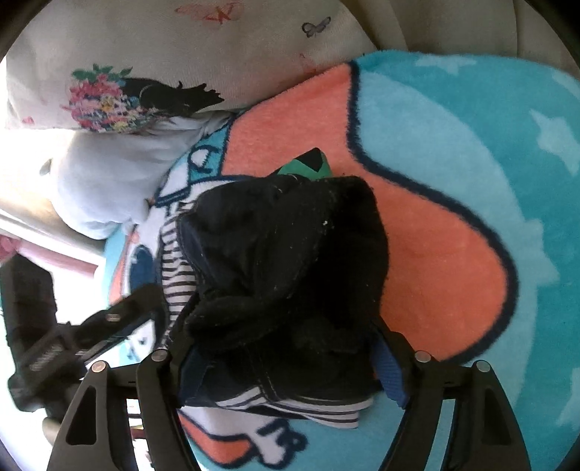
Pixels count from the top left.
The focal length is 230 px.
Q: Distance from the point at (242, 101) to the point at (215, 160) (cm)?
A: 6.6
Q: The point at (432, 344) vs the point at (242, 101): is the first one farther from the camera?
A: nope
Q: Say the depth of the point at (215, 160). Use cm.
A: 21.8
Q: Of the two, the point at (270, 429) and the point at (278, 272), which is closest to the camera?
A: point at (278, 272)
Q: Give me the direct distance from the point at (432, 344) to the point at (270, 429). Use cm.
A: 11.6
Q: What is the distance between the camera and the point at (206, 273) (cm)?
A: 10.1
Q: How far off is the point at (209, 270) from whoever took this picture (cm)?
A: 9.8
